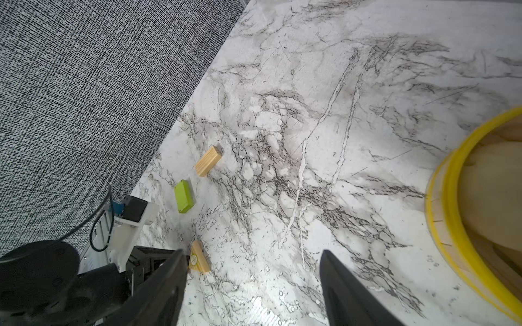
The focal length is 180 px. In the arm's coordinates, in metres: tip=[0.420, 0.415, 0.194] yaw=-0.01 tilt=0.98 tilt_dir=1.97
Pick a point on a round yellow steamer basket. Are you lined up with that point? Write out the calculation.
Round yellow steamer basket: at (459, 253)
Going straight down, the gripper lands at: (321, 247)
Error right in the picture ≈ 0.111 m
Error up in the picture ≈ 0.000 m
Picture right, in the arm's axes = (cos(yaw), sin(yaw)) = (cos(-0.01), sin(-0.01)) = (1.000, -0.010)
Picture up, in the arm's axes = (-sin(yaw), cos(yaw)) = (0.010, 1.000)
Move = error right · picture right + error up · picture up = 0.111 · (1.000, -0.010) + 0.000 · (0.010, 1.000) = (0.111, -0.001) m
New position = tip + move = (0.420, 0.415) + (0.111, -0.001) = (0.531, 0.414) m
Distance to move = √(0.111² + (-0.001)²) = 0.111 m
Lined up (within 0.02 m)? 0.111 ≥ 0.02, so no
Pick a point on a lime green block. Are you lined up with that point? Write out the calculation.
Lime green block: at (182, 189)
Going straight down, the gripper lands at: (321, 247)
Error right in the picture ≈ -0.265 m
Error up in the picture ≈ 0.102 m
Picture right, in the arm's axes = (cos(yaw), sin(yaw)) = (cos(-0.01), sin(-0.01)) = (1.000, -0.010)
Picture up, in the arm's axes = (-sin(yaw), cos(yaw)) = (0.010, 1.000)
Move = error right · picture right + error up · picture up = -0.265 · (1.000, -0.010) + 0.102 · (0.010, 1.000) = (-0.264, 0.105) m
New position = tip + move = (0.420, 0.415) + (-0.264, 0.105) = (0.156, 0.520) m
Distance to move = √((-0.264)² + 0.105²) = 0.284 m
Lined up (within 0.02 m)? 0.284 ≥ 0.02, so no
